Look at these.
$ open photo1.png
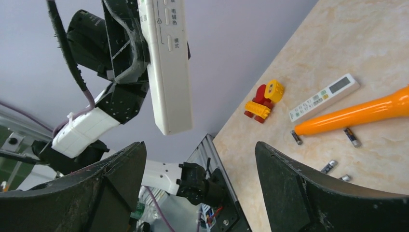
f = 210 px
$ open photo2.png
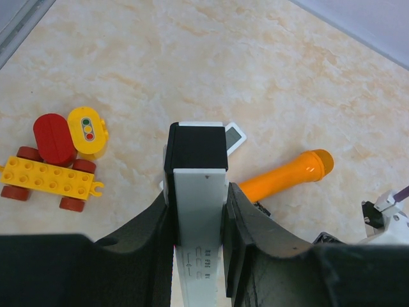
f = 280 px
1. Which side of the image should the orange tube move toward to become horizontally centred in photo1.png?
Left
